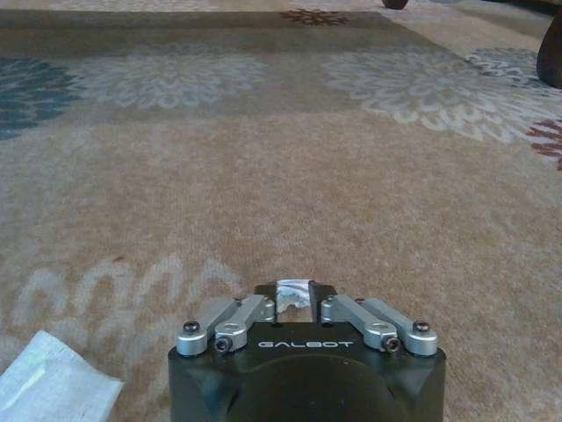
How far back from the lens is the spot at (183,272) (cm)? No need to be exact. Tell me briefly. The depth of the spot at (183,272) is 28 centimeters.
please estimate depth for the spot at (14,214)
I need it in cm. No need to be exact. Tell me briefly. The estimated depth of the spot at (14,214) from the camera is 32 centimeters.
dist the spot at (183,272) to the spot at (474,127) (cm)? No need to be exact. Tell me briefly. The spot at (183,272) and the spot at (474,127) sit about 46 centimeters from each other.
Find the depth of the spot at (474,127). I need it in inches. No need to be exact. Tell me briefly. Along the camera's viewing axis, the spot at (474,127) is 19 inches out.
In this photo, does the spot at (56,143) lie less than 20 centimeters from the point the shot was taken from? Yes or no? no
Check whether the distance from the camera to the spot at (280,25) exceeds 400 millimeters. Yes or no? yes
